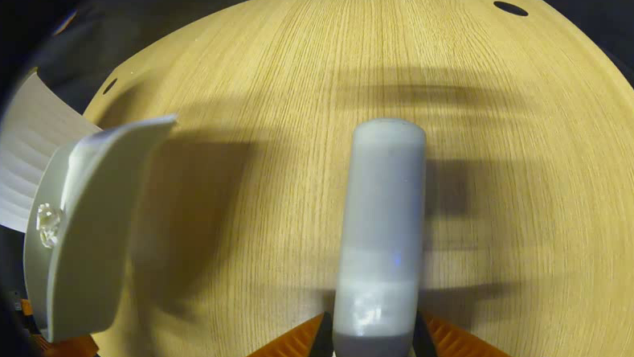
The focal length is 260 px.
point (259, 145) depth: 0.216 m.
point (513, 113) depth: 0.167 m.
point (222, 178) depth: 0.216 m.
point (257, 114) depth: 0.230 m.
